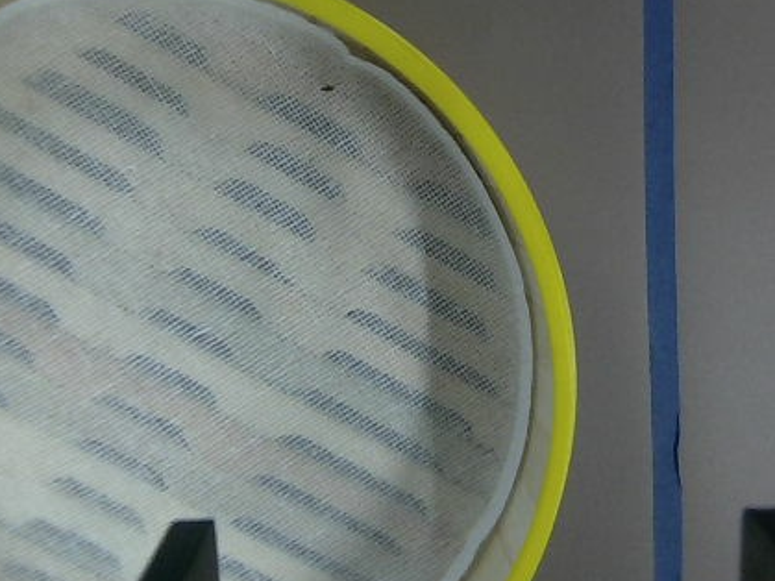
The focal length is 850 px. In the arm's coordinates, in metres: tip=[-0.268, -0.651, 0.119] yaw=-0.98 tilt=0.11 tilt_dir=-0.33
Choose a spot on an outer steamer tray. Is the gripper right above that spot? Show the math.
Outer steamer tray: pixel (165, 346)
Spot straight below the gripper: (423, 407)
Error right in the image ~ -0.074 m
Error up in the image ~ 0.019 m
Image right, in the arm's axes = (cos(yaw), sin(yaw)) = (cos(-0.98), sin(-0.98)) = (0.557, -0.830)
Image up, in the arm's axes = (-sin(yaw), cos(yaw)) = (0.830, 0.557)
Move = error right * image right + error up * image up = -0.074 * (0.557, -0.830) + 0.019 * (0.830, 0.557) = (-0.025, 0.072) m
New position = tip + move = (-0.268, -0.651) + (-0.025, 0.072) = (-0.293, -0.579) m
Distance to move = sqrt((-0.025)**2 + 0.072**2) = 0.076 m
Lined up (within 0.02 m)? 0.076 >= 0.02, so no
